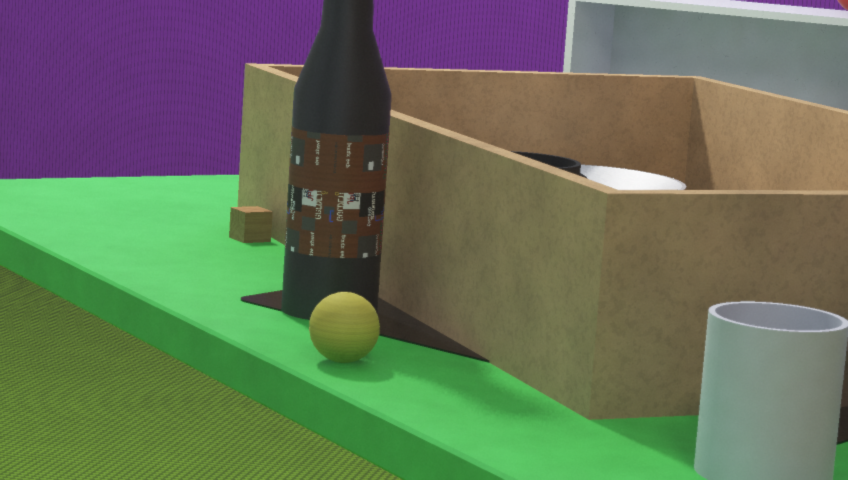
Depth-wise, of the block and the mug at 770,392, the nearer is the mug.
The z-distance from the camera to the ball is 119 centimetres.
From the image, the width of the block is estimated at 3 centimetres.
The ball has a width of 4 centimetres.
